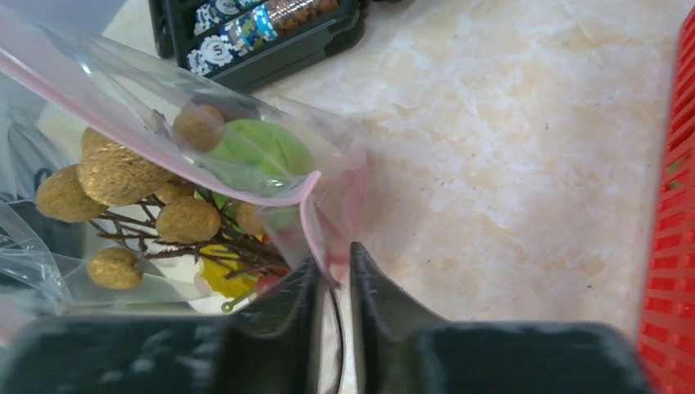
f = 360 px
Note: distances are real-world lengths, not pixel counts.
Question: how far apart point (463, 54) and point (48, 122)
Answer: about 579 millimeters

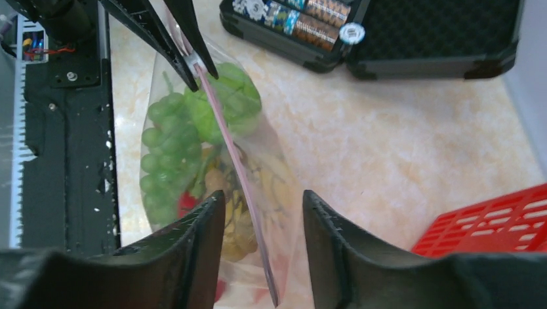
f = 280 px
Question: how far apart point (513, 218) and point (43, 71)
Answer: about 642 millimeters

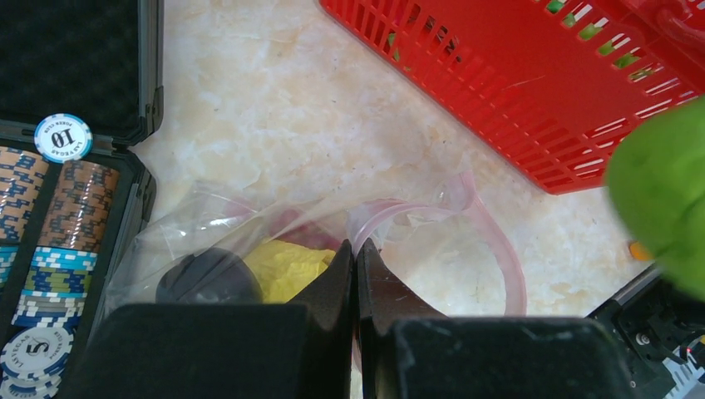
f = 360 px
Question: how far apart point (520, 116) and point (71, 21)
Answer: about 407 millimeters

